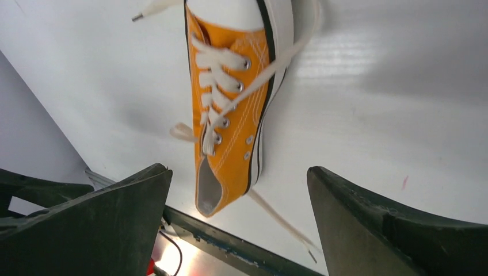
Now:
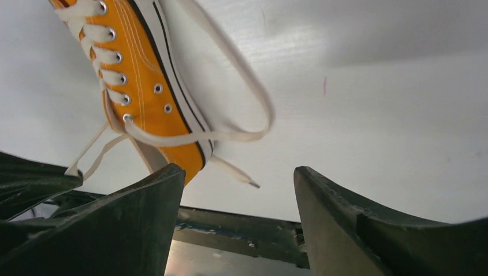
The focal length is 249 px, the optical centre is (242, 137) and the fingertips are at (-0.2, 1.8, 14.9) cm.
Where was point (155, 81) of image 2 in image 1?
[251, 133]
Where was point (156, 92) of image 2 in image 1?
[247, 142]
